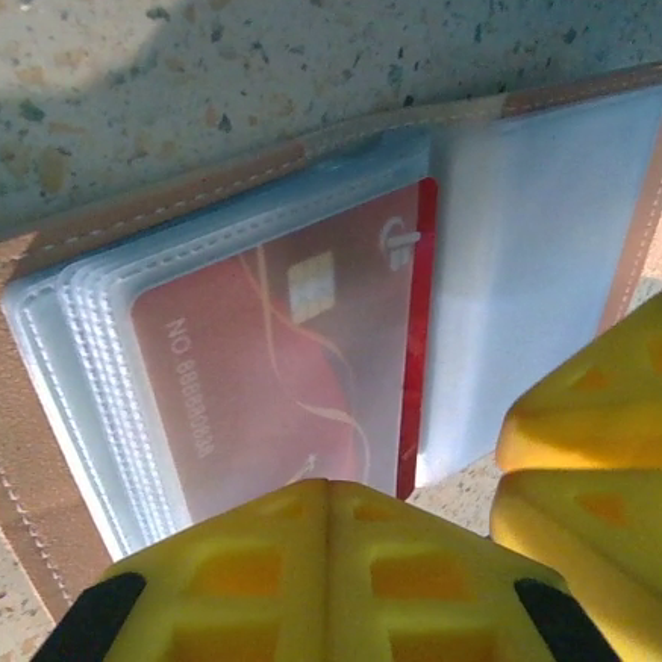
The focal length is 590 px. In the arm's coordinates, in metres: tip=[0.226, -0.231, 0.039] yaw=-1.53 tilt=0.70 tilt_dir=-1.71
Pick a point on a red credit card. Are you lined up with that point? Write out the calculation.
Red credit card: at (274, 374)
Where the gripper would land if lowered vertically: (271, 455)
Error right in the picture ~ 0.002 m
Error up in the picture ~ 0.017 m
Picture right, in the arm's axes = (cos(yaw), sin(yaw)) = (cos(-1.53), sin(-1.53)) = (0.041, -0.999)
Picture up, in the arm's axes = (-sin(yaw), cos(yaw)) = (0.999, 0.041)
Move = error right * picture right + error up * picture up = 0.002 * (0.041, -0.999) + 0.017 * (0.999, 0.041) = (0.017, -0.001) m
New position = tip + move = (0.226, -0.231) + (0.017, -0.001) = (0.243, -0.232) m
Distance to move = sqrt(0.017**2 + (-0.001)**2) = 0.017 m
Lined up (within 0.02 m)? 0.017 < 0.02, so yes
